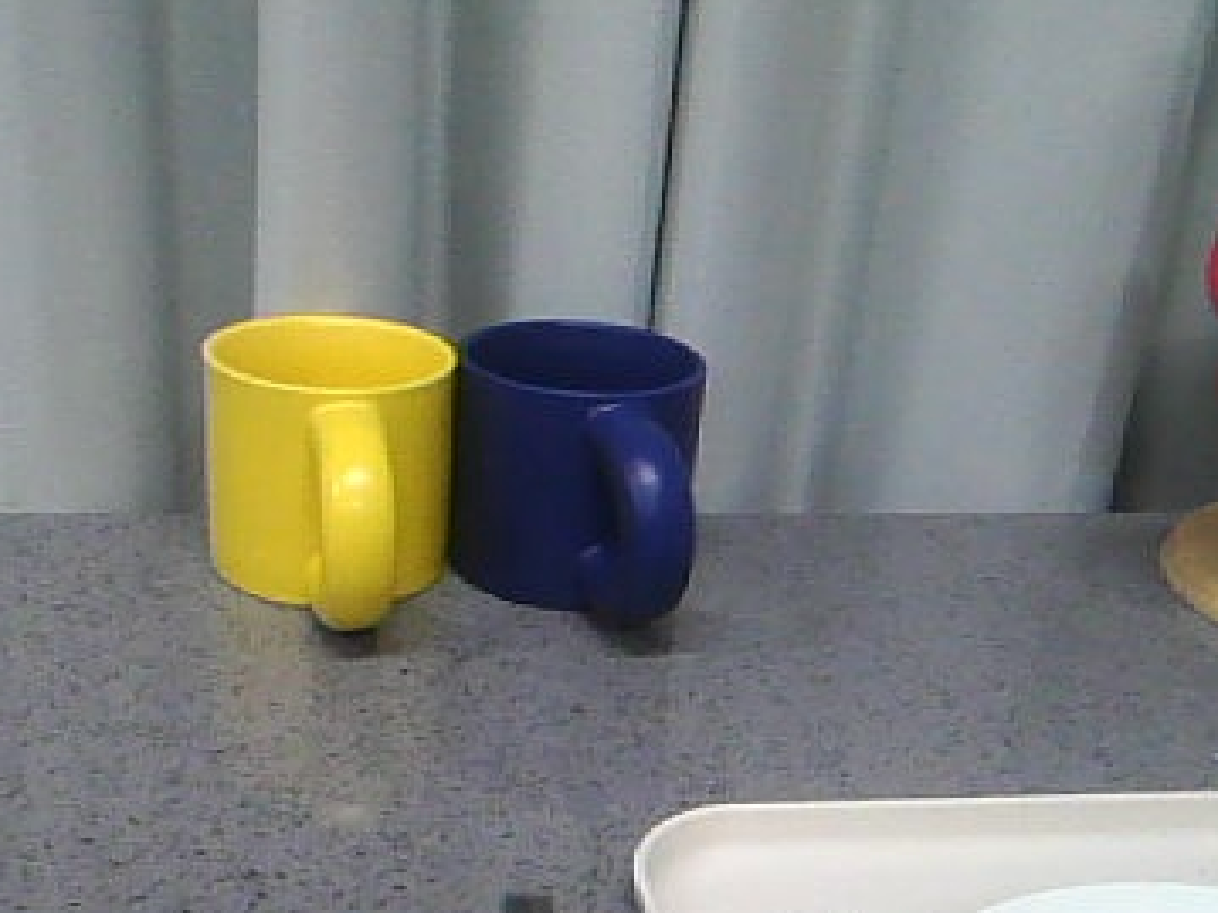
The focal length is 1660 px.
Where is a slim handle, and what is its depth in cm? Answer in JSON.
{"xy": [636, 575], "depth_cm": 54.9}
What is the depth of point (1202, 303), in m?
0.684
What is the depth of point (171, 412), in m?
0.653
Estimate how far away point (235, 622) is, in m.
0.569
